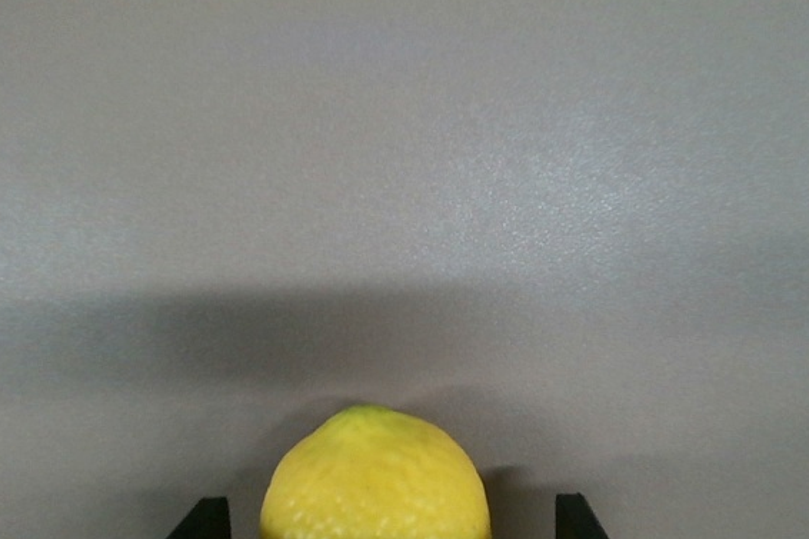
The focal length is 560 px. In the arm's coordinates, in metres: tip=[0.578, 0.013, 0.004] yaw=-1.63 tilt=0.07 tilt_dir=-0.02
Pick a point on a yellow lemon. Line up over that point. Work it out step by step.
Yellow lemon: at (380, 529)
Spot straight below the gripper: (394, 503)
Offset right in the picture ≈ -0.001 m
Offset up in the picture ≈ 0.010 m, after correcting for the viewing angle (in raw pixels, the point is below the landing spot)
Picture right, in the arm's axes = (cos(yaw), sin(yaw)) = (cos(-1.63), sin(-1.63)) = (-0.059, -0.998)
Picture up, in the arm's axes = (-sin(yaw), cos(yaw)) = (0.998, -0.059)
Move = offset right * picture right + offset up * picture up = -0.001 * (-0.059, -0.998) + 0.010 * (0.998, -0.059) = (0.010, 0.000) m
Target = tip + move = (0.578, 0.013) + (0.010, 0.000) = (0.588, 0.013) m
Distance to move = sqrt(0.010^2 + 0.000^2) = 0.010 m
Lined up already (within 0.02 m)? 0.010 < 0.02, so yes
